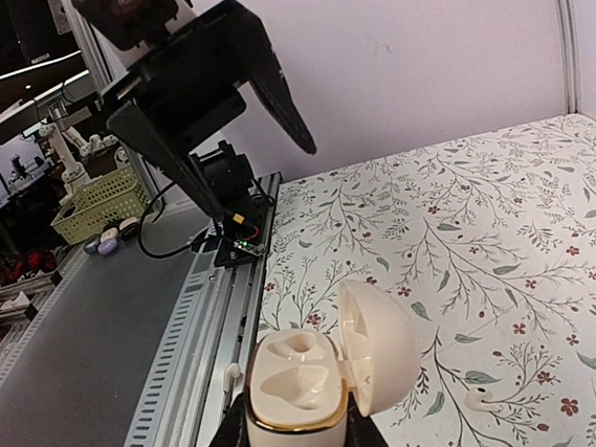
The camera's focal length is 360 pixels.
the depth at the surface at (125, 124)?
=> 16.3 cm
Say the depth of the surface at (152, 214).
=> 80.9 cm
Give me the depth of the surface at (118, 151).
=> 113.1 cm
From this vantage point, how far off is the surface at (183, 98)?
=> 19.5 cm
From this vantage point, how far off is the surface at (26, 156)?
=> 307.8 cm
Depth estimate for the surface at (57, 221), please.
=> 80.2 cm
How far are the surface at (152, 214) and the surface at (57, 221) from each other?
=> 29.2 cm
